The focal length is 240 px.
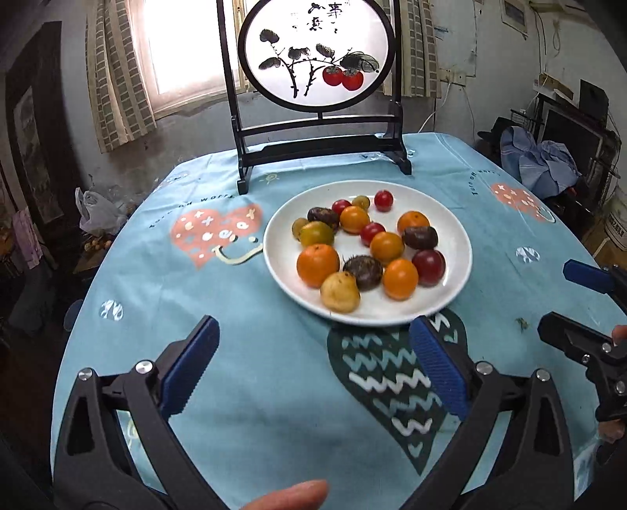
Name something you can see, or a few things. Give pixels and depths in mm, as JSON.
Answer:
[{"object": "blue tablecloth", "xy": [243, 353], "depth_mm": 210}, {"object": "painted screen", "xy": [316, 55], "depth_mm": 353}]

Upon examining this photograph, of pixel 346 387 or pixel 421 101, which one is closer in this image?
pixel 346 387

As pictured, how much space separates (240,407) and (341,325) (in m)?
0.13

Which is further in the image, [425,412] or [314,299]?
[314,299]

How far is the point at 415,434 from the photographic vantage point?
141 mm

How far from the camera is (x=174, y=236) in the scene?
336 mm

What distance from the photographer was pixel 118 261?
0.993 feet

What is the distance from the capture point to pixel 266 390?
184 mm

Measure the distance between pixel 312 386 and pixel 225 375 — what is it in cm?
8.2

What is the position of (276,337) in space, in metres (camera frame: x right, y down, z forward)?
(-0.036, 0.087, 0.222)

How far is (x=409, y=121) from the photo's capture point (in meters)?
1.00

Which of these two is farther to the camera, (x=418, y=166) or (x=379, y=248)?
(x=418, y=166)

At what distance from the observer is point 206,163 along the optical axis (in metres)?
0.59

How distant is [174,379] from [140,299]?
26.5 centimetres

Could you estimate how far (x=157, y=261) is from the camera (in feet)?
0.99

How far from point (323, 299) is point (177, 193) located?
42.5 centimetres

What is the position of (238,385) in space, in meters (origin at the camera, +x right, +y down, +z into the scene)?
(-0.068, 0.125, 0.187)

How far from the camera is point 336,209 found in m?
0.34
